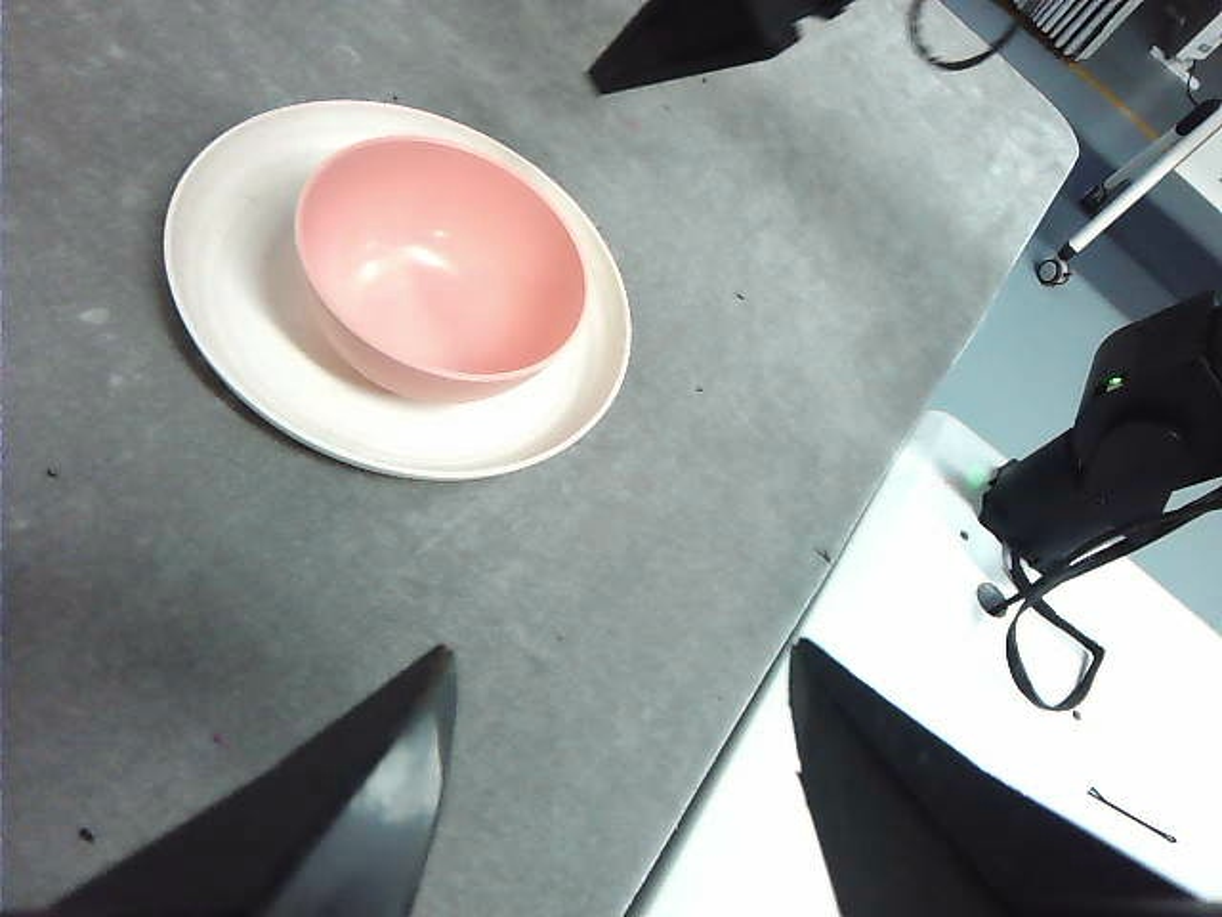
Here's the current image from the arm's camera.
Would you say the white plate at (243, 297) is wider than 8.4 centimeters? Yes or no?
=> Yes.
